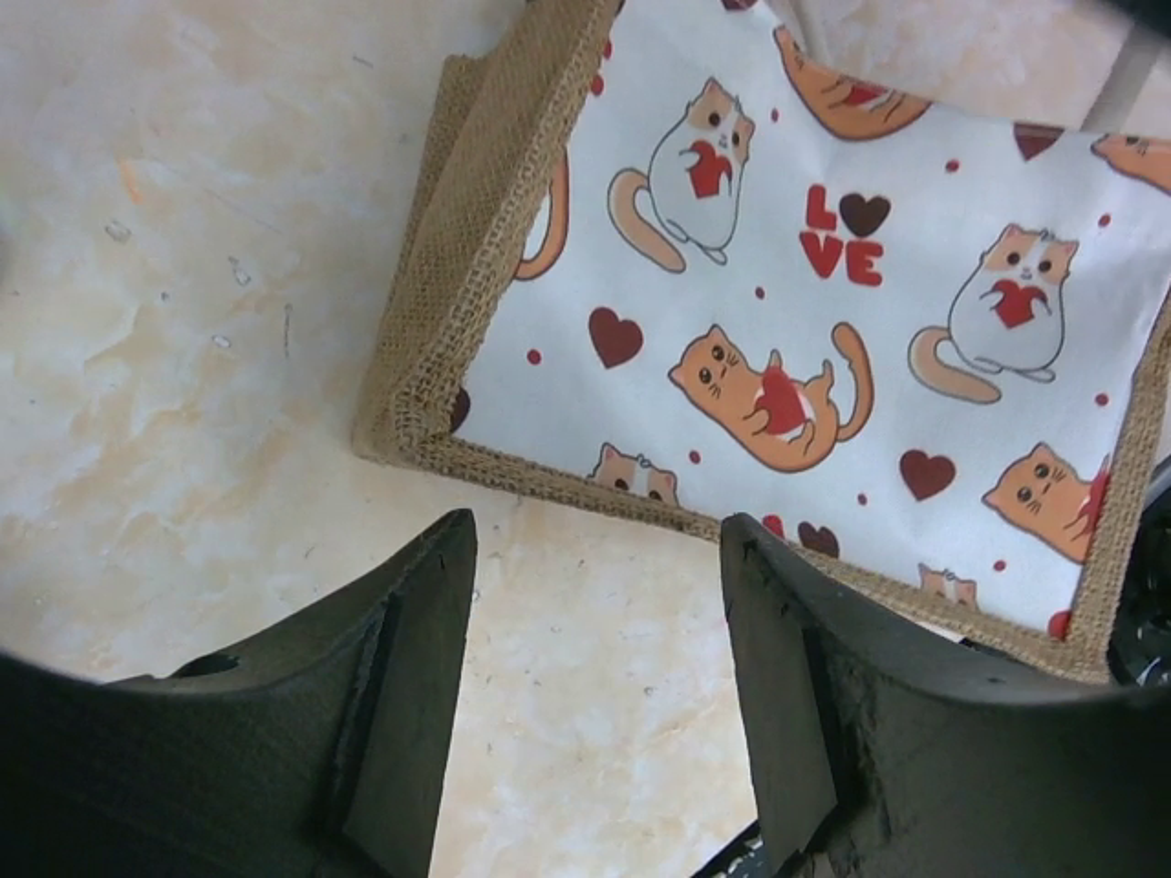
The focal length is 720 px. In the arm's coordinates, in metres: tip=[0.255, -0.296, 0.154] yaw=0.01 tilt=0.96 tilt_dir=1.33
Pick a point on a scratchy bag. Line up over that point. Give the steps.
Scratchy bag: pixel (844, 310)
Where the gripper would land: (483, 506)
Gap right in the image ≈ 0.083 m
Gap up in the image ≈ 0.059 m
Image right, in the arm's axes = (cos(yaw), sin(yaw)) = (cos(0.01), sin(0.01)) = (1.000, 0.010)
Image up, in the arm's axes = (-sin(yaw), cos(yaw)) = (-0.010, 1.000)
Move = gap right · image right + gap up · image up = 0.083 · (1.000, 0.010) + 0.059 · (-0.010, 1.000) = (0.082, 0.060) m
New position = tip + move = (0.255, -0.296) + (0.082, 0.060) = (0.337, -0.236) m
Distance to move = √(0.082² + 0.060²) = 0.102 m
Lined up to begin with (within 0.02 m)? 0.102 ≥ 0.02, so no
